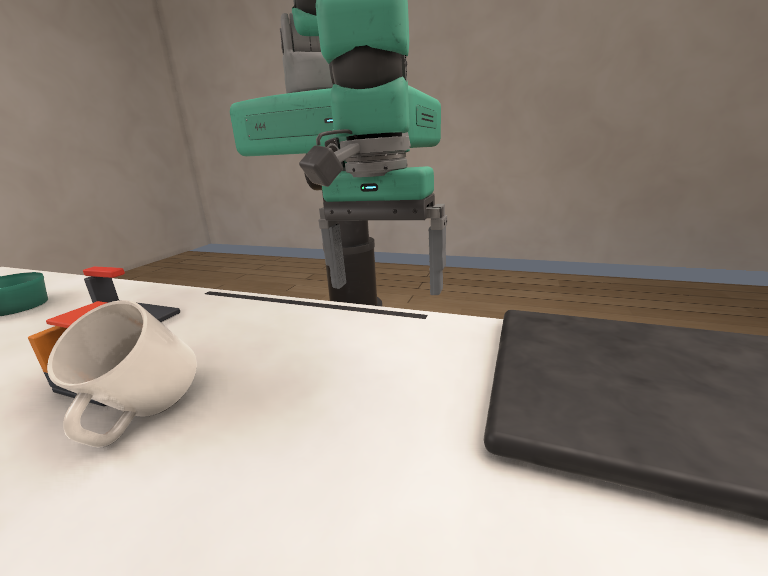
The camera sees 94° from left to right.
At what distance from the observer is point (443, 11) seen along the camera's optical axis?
111.16 inches

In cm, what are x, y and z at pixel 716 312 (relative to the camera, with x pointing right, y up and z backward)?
(198.3, -14.6, -213.0)

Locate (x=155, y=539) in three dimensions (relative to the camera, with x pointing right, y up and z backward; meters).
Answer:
(-0.160, -0.176, -0.250)

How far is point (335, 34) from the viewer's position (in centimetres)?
29.8

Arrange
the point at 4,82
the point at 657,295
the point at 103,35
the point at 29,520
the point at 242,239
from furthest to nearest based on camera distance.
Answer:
the point at 242,239
the point at 103,35
the point at 4,82
the point at 657,295
the point at 29,520

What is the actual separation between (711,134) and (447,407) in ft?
11.047

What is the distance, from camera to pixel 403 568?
225 millimetres

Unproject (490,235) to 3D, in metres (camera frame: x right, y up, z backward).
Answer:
(0.987, 0.487, -3.311)

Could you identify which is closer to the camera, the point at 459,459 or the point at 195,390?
the point at 459,459

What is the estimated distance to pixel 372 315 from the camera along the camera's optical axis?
57.3cm

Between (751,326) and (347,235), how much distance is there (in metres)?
2.422

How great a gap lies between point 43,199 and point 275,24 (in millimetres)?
2490

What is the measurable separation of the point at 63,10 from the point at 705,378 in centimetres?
455.4

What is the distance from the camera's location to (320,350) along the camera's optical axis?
0.479 meters

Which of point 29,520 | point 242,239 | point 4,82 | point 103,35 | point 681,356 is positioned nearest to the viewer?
point 29,520

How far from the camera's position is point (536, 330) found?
45.6 cm

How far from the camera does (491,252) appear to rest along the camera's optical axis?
132.42 inches

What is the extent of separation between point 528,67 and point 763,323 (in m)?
2.282

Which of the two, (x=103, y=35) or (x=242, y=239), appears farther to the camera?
(x=242, y=239)

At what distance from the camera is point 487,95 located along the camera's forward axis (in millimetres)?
2924

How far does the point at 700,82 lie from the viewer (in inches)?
97.00

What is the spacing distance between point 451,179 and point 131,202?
10.317 ft

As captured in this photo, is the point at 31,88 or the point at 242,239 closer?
the point at 31,88
